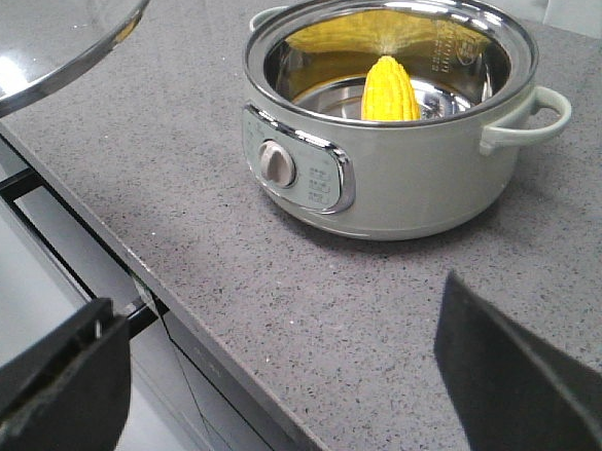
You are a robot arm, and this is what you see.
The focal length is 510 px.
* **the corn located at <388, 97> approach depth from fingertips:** 347mm
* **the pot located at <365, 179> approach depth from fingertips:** 253mm
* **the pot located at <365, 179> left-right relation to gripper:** right
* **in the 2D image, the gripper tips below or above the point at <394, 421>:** above
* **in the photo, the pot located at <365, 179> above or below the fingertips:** above
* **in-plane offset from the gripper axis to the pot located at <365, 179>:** 66mm to the right; 50mm down
